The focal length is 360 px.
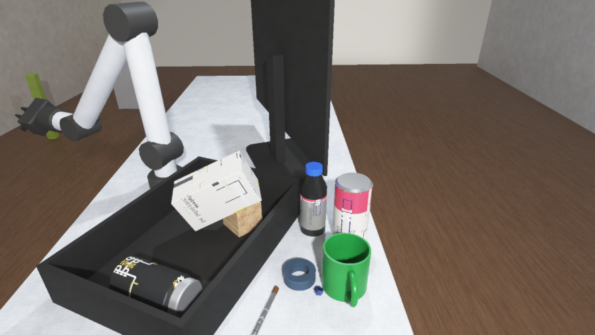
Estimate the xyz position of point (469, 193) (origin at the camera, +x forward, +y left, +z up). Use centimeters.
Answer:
(209.6, -100.2, -14.9)

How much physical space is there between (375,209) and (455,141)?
117.8cm

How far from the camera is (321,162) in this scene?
2.316 feet

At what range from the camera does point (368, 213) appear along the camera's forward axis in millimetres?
644

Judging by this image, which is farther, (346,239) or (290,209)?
(290,209)

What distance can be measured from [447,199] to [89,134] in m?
1.796

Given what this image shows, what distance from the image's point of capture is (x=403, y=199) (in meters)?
2.038

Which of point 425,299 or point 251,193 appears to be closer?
point 251,193

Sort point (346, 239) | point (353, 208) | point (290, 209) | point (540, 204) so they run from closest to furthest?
point (346, 239) < point (353, 208) < point (290, 209) < point (540, 204)

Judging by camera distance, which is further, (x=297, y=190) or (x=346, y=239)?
(x=297, y=190)

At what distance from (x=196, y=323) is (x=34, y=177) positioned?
7.778 feet

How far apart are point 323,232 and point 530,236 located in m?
1.531

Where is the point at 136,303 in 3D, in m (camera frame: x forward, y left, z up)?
(0.459, 0.205, -0.173)

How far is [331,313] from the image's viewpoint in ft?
1.755

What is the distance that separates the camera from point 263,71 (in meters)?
1.008

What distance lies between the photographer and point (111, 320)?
1.632ft

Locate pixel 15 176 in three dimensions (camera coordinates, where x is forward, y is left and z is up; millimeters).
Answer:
(2283, 1786, -57)

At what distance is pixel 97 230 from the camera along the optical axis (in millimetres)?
594

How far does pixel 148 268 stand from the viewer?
524 mm

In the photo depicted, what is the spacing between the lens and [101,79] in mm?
775

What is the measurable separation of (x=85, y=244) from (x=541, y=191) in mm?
2336

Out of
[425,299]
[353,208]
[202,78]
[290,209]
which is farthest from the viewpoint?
[202,78]

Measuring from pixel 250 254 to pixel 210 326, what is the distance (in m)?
0.118
